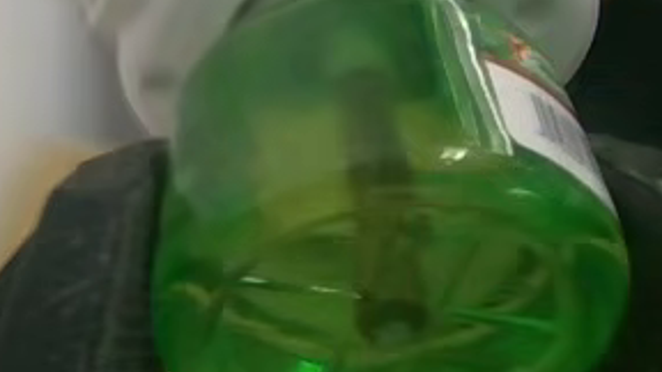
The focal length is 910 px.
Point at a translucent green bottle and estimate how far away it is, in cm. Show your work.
Pixel: (391, 269)
Edge pixels: (164, 215), (614, 215)
Apparent size = 614 - 164 = 450 px
Actual size ~ 3.7 cm
Depth = focal length * actual size / apparent size = 910 * 3.7 / 450 = 7.5 cm
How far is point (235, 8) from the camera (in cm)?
10.1
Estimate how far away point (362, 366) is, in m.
0.081
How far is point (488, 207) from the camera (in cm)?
7.0
